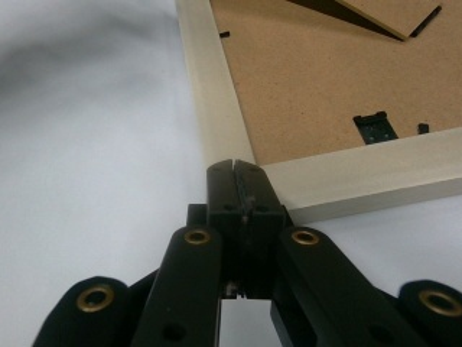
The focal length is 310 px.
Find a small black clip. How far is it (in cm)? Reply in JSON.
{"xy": [374, 127], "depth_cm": 15.2}
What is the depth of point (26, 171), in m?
0.178
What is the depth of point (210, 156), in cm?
13.5
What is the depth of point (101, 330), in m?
0.051
